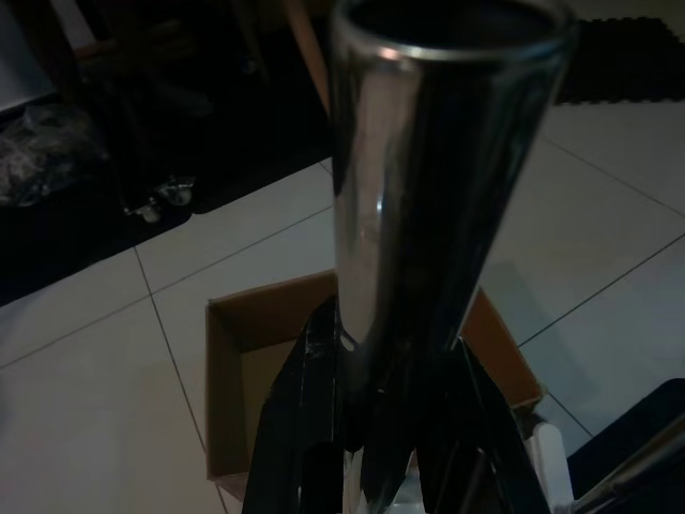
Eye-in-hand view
Any idea how far the spot at (70,332) is from the spot at (536,351), in m? Leave out the unit.
0.891
I'm checking: the spot at (665,225) further than 0.5 meters from the camera?
Yes
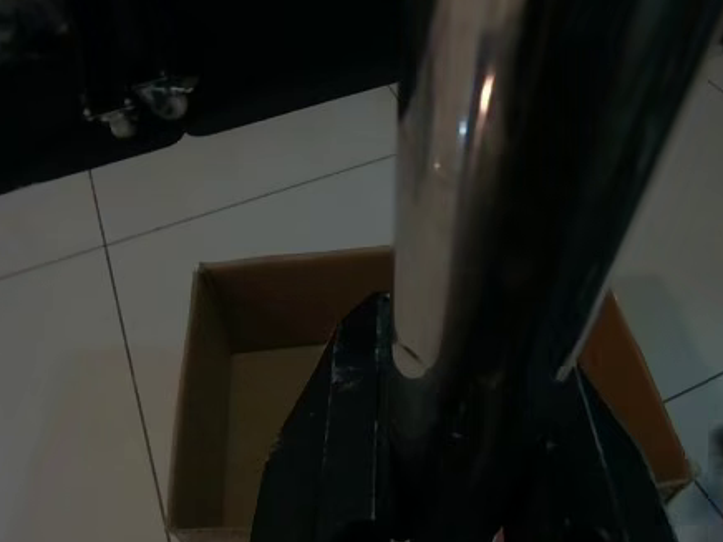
Any idea how far the spot at (370,433) is from the spot at (400,451), in m? Leave out the unit.
0.005
I'm checking: the spot at (186,463) further than 0.4 meters from the camera?
Yes
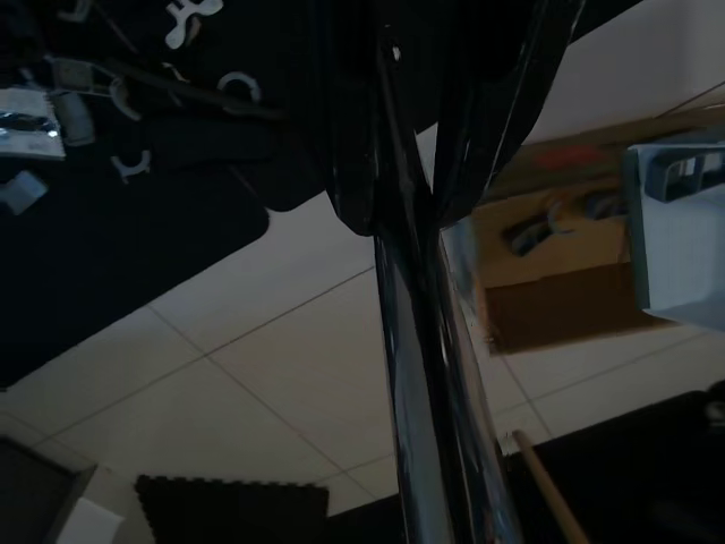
Any idea how far the spot at (206,19) is from the spot at (534,65), in m? Leave out the unit.
0.608
I'm checking: the spot at (555,205) further than 0.31 meters from the camera?
Yes
